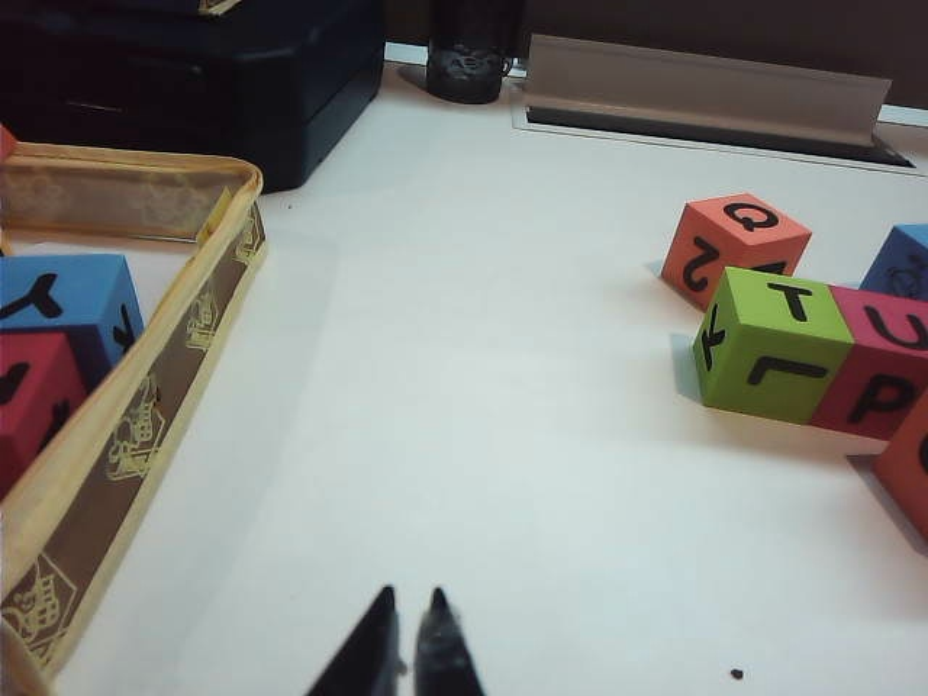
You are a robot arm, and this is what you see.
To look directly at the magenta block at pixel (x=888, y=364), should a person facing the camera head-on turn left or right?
Left
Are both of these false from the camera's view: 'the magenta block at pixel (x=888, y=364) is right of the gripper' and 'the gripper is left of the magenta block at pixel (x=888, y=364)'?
No
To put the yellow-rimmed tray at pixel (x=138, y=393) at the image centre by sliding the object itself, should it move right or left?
Right
